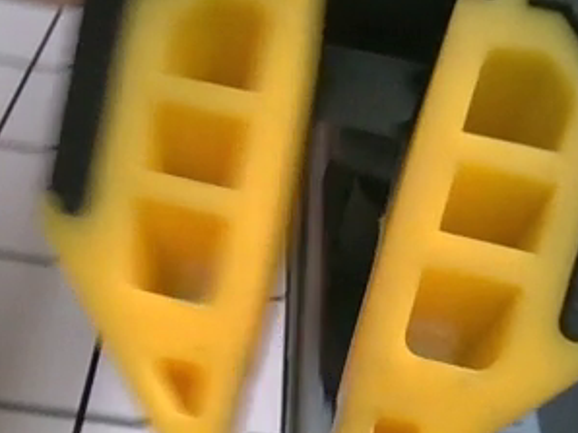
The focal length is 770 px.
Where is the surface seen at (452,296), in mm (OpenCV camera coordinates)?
(19, 9, 88)

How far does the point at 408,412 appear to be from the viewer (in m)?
0.082

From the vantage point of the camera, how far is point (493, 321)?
90 mm

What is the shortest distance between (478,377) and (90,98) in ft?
0.173

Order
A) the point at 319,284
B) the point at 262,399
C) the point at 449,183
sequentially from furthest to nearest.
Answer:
1. the point at 319,284
2. the point at 262,399
3. the point at 449,183

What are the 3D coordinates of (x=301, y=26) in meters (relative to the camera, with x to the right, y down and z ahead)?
(0.001, -0.021, 0.087)

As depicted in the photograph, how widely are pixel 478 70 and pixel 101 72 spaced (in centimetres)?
4.1

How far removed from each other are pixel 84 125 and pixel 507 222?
0.050 metres

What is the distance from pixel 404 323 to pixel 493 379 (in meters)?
0.011

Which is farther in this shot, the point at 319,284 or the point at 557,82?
the point at 319,284

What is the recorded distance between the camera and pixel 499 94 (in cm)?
9.1

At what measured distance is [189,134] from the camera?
90mm

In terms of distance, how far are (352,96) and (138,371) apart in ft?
0.240

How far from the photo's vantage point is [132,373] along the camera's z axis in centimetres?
8.4

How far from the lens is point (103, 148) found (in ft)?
0.283

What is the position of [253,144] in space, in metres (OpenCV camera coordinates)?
(-0.004, -0.008, 0.086)

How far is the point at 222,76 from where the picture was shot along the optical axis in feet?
0.323

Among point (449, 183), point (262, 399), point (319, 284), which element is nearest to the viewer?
point (449, 183)

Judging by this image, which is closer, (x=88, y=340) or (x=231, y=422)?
(x=231, y=422)

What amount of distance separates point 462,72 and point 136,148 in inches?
1.44

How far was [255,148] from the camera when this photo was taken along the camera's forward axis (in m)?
0.086

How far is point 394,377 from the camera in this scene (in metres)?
0.082

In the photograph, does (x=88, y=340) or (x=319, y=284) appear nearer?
(x=88, y=340)
